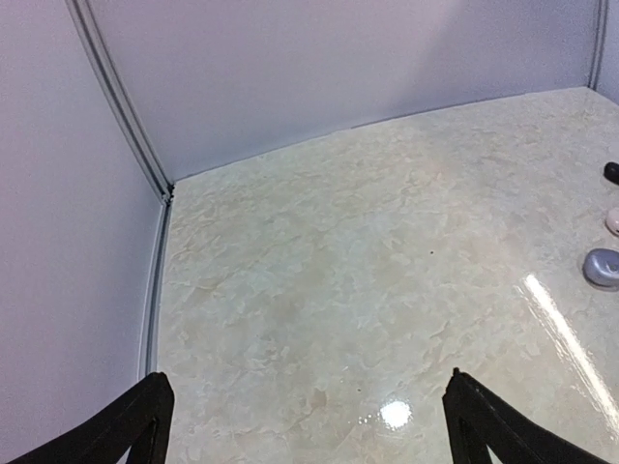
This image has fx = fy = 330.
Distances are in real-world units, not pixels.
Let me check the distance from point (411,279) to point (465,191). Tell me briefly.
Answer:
7.0 inches
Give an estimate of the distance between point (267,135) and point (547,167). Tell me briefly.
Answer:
About 20.3 inches apart.
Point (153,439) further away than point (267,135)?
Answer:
no
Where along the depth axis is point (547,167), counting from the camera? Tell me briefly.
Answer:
Looks like 17.3 inches.
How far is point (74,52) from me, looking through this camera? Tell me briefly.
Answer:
It's about 14.8 inches away.
